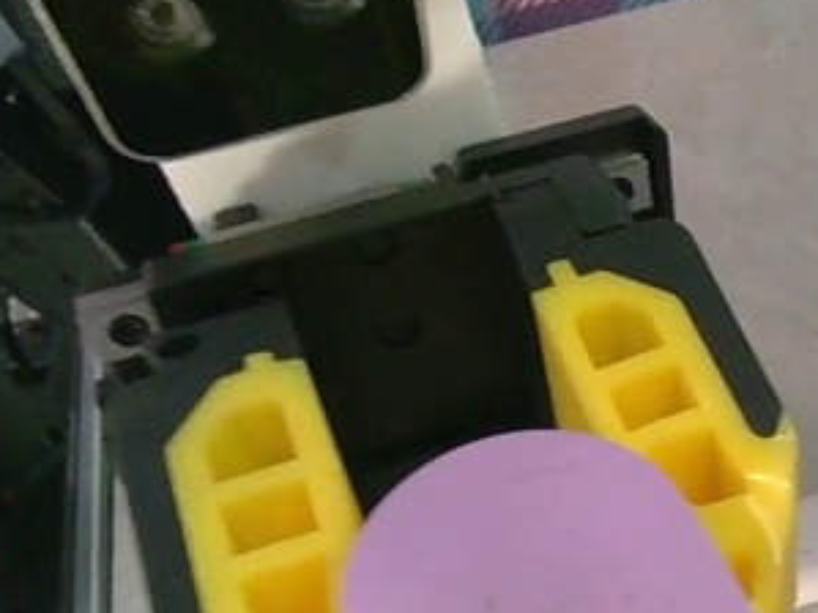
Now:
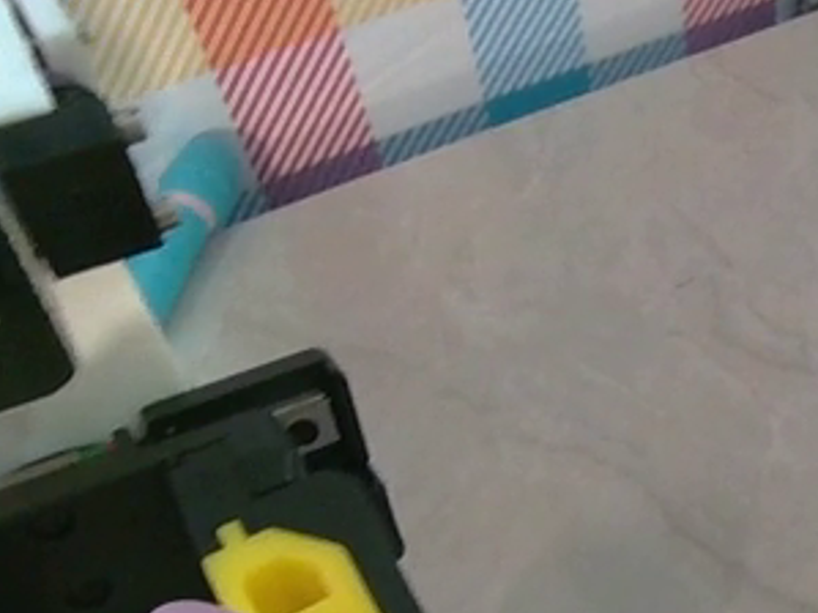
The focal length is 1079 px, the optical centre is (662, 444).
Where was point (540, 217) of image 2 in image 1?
[779, 79]
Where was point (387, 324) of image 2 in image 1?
hidden
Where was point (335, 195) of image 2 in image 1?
[572, 32]
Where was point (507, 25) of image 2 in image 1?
out of view
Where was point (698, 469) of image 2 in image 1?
out of view
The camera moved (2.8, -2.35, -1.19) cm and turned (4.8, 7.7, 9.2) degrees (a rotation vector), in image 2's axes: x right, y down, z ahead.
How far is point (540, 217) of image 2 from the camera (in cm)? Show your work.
In image 1: (779, 79)
Lens distortion: small
Corrected for the turn = (779, 79) rotated by (-4.8, -7.7, -9.2) degrees = (582, 176)
Shift in x = 582 - 540 = 42 px
Pixels from centre = 582 - 662 = -80 px
Depth = (focal length * move right - pixels from centre * move ahead) / shift = (1079 * 2.8 - (-80) * (-1.19)) / 42 = (3021.2 - 95.2) / 42 = 2926 / 42 = 69.7 cm
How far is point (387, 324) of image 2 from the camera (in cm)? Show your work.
In image 1: hidden, so can't triangulate
Depth: about 62.7 cm
